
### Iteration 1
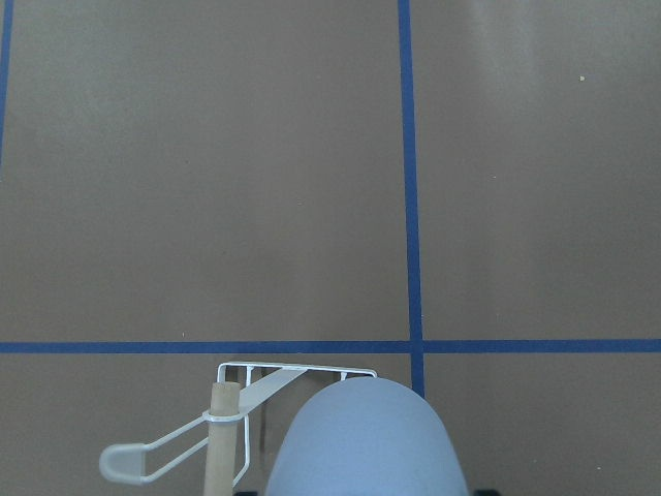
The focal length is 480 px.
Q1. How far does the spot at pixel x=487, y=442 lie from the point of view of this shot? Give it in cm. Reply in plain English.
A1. Estimated at 37.3cm.


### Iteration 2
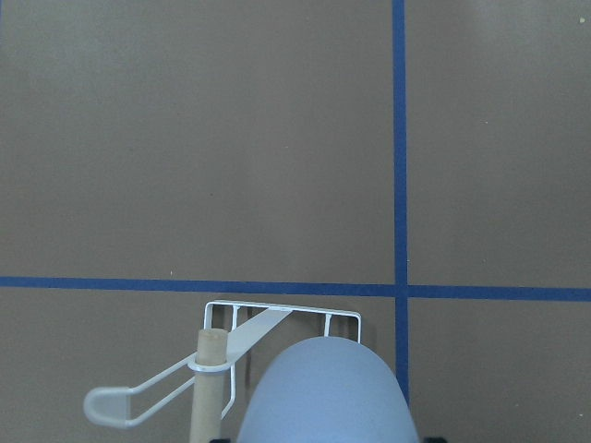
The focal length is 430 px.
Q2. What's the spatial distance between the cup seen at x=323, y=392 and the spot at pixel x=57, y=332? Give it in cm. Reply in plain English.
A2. About 35.7cm apart.

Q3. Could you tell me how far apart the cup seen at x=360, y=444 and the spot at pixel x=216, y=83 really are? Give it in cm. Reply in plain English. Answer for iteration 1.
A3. I'd say 38.3cm.

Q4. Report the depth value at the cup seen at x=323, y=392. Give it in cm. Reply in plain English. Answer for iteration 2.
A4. It's 14.5cm away.

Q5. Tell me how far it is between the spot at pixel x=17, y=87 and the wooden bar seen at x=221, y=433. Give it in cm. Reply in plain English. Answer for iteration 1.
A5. The distance is about 44.3cm.

